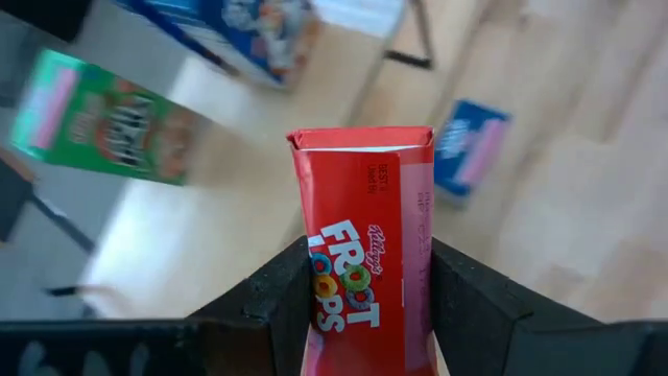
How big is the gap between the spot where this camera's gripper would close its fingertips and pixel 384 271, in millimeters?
25

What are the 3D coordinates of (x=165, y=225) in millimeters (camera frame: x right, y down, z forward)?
(-168, 33, 329)

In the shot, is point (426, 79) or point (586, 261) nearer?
point (586, 261)

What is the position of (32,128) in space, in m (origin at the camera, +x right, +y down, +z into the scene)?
(-0.199, -0.041, 0.219)

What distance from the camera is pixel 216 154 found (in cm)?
31.9

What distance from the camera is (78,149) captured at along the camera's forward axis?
0.23 meters

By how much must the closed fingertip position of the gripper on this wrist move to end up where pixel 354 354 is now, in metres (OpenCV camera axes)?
(-0.006, 0.023, -0.022)

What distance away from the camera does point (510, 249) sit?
35.2cm

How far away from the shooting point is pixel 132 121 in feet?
0.84

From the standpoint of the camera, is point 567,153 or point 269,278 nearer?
point 269,278

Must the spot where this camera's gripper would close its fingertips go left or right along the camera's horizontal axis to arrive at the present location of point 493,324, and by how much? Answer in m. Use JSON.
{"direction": "right", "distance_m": 0.019}

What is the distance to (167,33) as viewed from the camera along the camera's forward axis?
0.830 feet

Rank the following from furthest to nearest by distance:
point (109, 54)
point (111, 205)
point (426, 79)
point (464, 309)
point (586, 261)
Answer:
point (109, 54) > point (111, 205) > point (426, 79) > point (586, 261) > point (464, 309)

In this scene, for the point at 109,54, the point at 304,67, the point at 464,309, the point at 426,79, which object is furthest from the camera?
the point at 109,54

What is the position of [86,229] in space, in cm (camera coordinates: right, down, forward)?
(-134.0, 20.3, 178.8)

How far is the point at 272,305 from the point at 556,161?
37.6 centimetres

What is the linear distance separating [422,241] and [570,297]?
330 millimetres

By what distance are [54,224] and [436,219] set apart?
227.9cm

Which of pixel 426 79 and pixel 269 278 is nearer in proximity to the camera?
pixel 269 278

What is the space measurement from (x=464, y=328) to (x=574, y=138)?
1.169ft

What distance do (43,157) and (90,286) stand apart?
0.654 feet

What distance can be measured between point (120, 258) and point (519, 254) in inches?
16.20

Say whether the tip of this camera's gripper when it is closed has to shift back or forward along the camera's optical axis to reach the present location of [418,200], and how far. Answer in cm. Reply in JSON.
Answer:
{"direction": "back", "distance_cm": 2.4}

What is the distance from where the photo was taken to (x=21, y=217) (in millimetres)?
1998

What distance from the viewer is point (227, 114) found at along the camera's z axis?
1.052 ft

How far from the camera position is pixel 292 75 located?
282mm

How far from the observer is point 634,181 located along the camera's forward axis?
1.057 ft
